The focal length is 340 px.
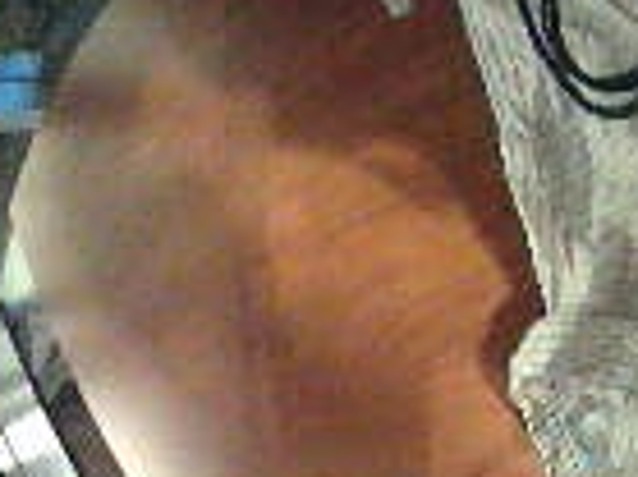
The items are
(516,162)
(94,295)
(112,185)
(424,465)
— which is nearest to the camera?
(516,162)

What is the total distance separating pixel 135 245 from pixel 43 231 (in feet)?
0.765

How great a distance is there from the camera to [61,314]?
1.356 ft

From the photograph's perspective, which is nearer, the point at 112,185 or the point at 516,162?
the point at 516,162

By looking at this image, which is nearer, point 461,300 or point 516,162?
point 516,162

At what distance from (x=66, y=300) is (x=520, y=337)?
0.501 m

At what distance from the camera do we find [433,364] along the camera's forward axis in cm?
19.0

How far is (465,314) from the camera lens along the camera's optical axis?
0.184 m

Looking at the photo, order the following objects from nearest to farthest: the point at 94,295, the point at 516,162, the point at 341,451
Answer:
the point at 516,162 → the point at 341,451 → the point at 94,295

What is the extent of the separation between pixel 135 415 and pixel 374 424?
0.307 m

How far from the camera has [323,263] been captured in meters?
0.226

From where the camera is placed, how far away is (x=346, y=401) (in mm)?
215

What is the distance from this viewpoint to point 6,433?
817mm

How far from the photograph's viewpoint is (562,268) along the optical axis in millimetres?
148

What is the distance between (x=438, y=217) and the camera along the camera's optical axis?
19.5 cm

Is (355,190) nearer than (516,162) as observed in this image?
No

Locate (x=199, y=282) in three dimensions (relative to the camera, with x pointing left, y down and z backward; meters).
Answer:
(0.096, 0.031, -0.278)

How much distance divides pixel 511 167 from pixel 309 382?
0.597 feet

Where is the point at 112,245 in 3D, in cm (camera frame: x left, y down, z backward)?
(20.8, -0.9, -33.8)

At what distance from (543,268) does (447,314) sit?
2.31 inches

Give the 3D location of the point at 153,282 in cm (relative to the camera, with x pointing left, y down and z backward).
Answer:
(15.1, 3.0, -30.7)

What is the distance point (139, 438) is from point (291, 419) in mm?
249

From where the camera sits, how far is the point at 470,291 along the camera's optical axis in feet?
0.604
